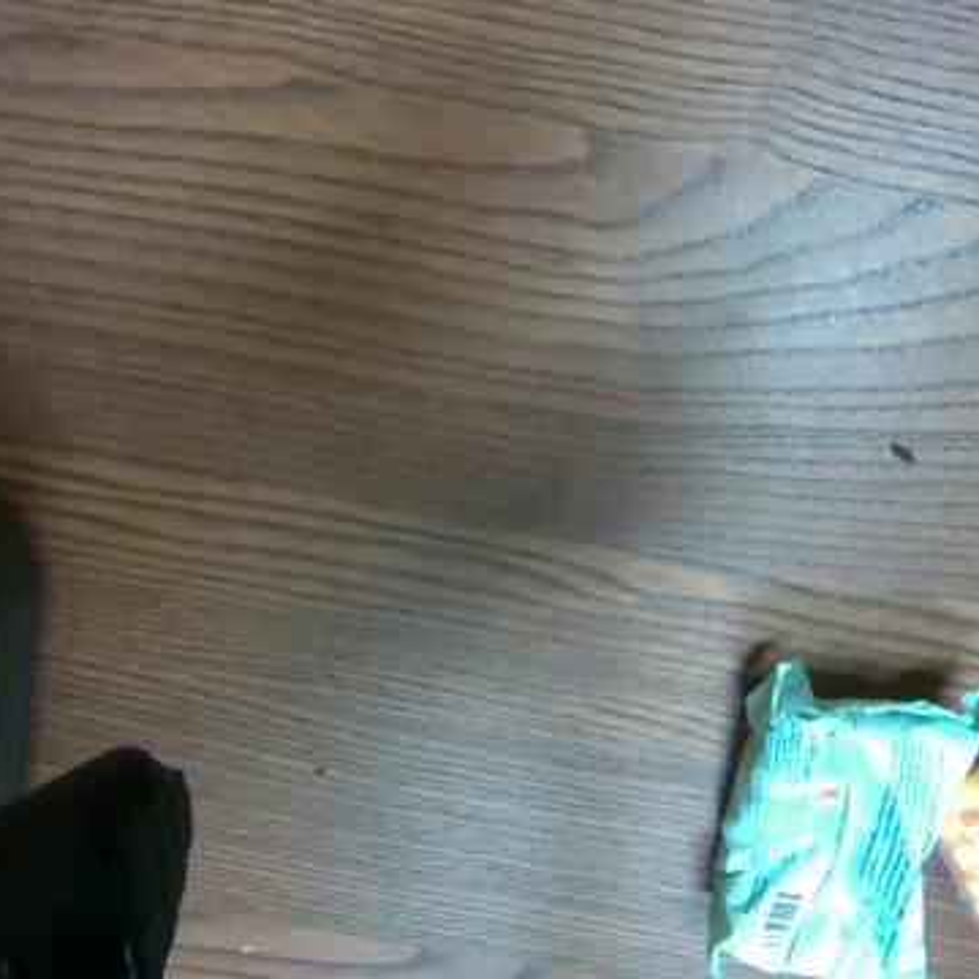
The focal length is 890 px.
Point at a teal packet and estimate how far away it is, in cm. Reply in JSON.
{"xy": [852, 762], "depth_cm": 26.8}
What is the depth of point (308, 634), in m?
0.290
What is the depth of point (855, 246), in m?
0.259
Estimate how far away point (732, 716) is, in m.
0.295
